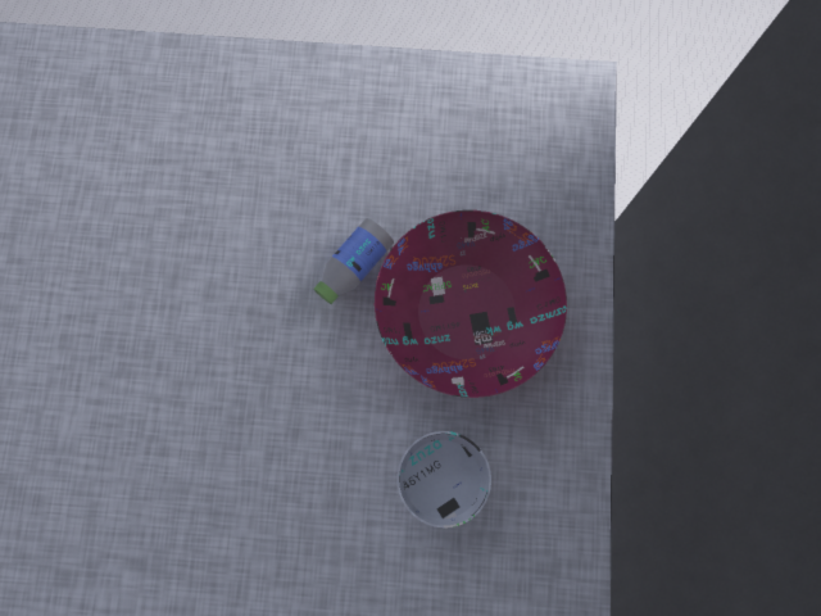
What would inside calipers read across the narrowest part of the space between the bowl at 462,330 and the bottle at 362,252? 2.3 cm
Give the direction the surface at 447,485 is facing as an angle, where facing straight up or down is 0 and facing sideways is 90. 0 degrees
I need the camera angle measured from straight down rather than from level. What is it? 13 degrees
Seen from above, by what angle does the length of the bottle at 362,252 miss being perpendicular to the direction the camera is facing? 51 degrees
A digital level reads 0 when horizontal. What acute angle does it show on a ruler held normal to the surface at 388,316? 40 degrees
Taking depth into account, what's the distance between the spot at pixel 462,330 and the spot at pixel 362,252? 16.1 cm
